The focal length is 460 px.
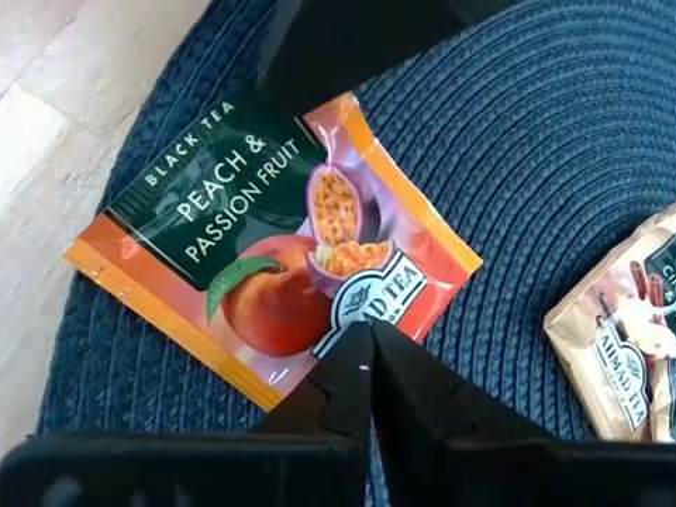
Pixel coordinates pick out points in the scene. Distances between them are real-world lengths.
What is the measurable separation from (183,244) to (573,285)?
0.117 meters

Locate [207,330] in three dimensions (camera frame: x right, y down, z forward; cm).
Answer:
(-2.9, 1.7, 10.0)

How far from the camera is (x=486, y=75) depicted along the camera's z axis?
0.462 ft

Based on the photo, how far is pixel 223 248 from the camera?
101mm

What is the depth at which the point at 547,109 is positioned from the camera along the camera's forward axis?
0.149 meters

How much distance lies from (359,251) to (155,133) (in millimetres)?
54

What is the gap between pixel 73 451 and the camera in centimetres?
3.3

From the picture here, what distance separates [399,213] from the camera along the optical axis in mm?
119

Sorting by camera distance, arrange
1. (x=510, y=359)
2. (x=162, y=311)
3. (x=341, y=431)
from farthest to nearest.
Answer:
(x=510, y=359)
(x=162, y=311)
(x=341, y=431)

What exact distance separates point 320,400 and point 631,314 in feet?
0.396

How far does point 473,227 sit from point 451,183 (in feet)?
0.046

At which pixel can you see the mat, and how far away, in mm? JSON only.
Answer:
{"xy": [540, 168], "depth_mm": 145}

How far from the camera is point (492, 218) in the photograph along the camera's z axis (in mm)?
135

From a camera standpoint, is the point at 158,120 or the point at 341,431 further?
the point at 158,120

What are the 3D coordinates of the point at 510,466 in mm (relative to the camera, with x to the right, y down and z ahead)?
(15, 19, 41)

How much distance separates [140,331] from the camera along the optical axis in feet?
0.315

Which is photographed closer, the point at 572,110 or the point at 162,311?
the point at 162,311

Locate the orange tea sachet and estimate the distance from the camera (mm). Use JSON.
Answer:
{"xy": [272, 247], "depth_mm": 105}

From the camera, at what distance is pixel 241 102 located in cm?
10.5
